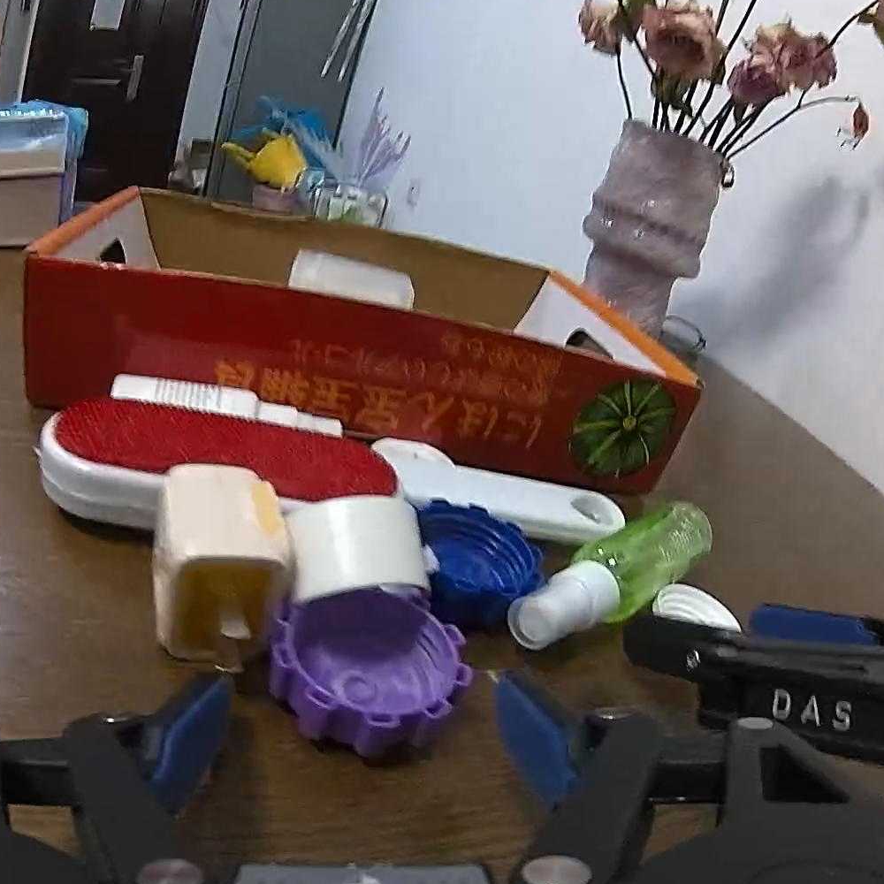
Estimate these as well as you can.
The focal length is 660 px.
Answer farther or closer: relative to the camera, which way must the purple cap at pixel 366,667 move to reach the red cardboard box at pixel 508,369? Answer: farther
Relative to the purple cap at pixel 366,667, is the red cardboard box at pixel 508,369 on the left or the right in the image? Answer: right
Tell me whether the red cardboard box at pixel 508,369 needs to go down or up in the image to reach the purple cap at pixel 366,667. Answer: down
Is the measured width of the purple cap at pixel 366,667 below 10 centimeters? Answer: yes
